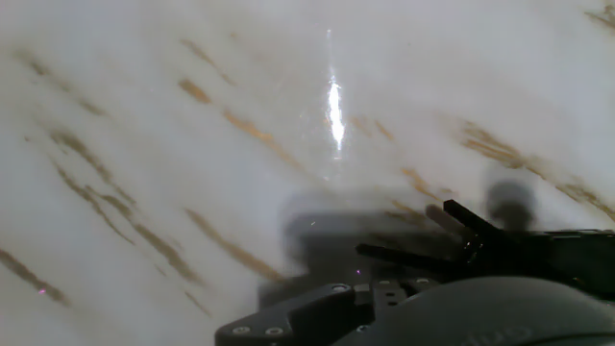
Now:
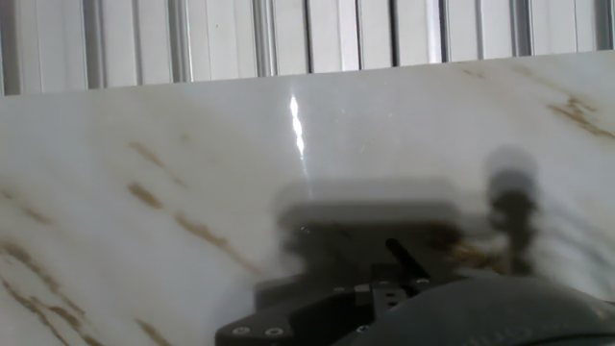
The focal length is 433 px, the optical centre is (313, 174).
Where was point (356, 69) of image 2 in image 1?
out of view
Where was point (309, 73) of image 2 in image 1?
out of view
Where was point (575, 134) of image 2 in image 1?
out of view
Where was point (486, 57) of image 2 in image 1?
out of view
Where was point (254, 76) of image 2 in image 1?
out of view
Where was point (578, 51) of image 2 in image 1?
out of view
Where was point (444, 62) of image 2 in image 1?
out of view
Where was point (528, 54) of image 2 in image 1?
out of view
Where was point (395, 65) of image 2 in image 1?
out of view
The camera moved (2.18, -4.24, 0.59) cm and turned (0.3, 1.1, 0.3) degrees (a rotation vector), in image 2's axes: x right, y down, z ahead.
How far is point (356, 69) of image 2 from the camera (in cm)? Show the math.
Match in image 1: out of view, so can't triangulate
Depth by eye ≈ 23.5 cm
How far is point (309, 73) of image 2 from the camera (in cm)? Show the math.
Match in image 1: out of view, so can't triangulate
Depth by eye ≈ 23.3 cm
